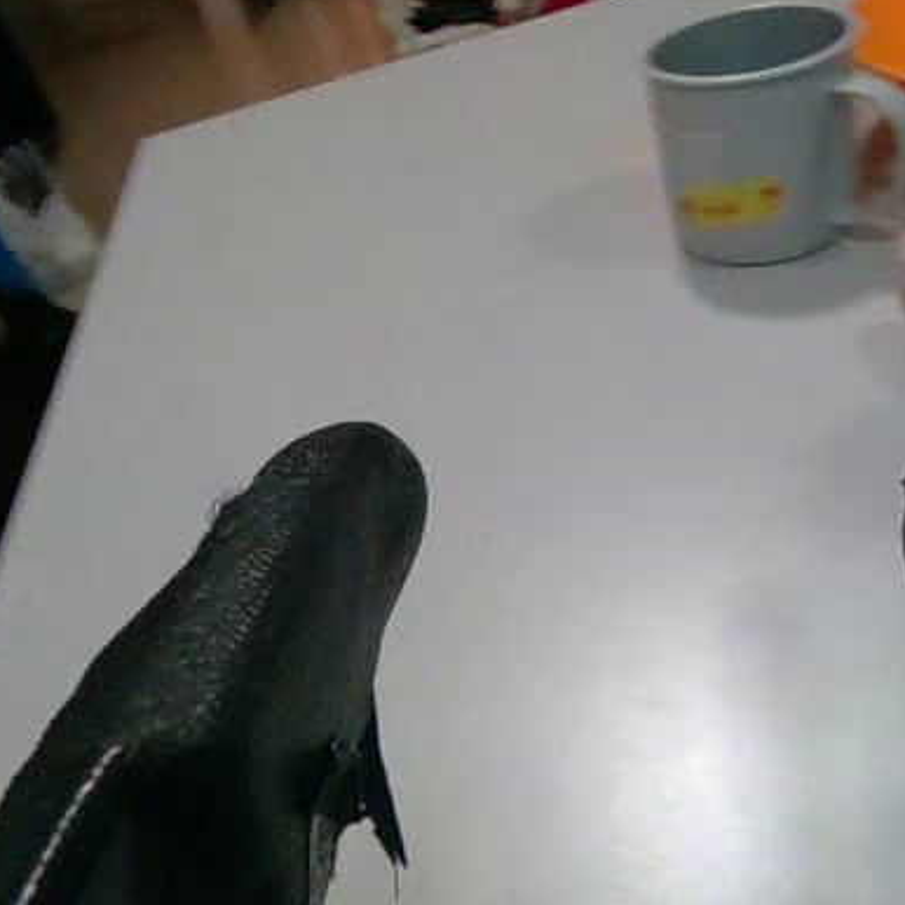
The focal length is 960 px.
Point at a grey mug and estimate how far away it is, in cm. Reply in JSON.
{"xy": [751, 85], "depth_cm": 33.1}
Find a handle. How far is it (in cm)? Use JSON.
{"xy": [903, 113], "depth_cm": 32.8}
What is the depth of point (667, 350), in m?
0.355
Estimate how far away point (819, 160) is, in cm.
35.3
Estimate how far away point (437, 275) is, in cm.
43.1
